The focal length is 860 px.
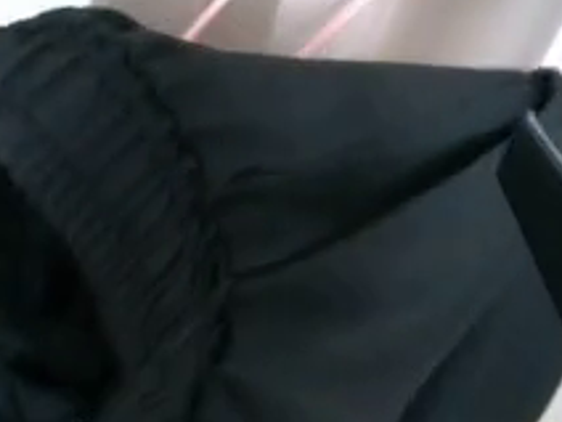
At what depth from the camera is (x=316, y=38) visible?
2.209 ft

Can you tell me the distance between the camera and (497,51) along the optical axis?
0.68 meters

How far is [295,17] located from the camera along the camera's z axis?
2.265ft

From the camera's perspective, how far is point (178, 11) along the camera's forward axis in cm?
68.4
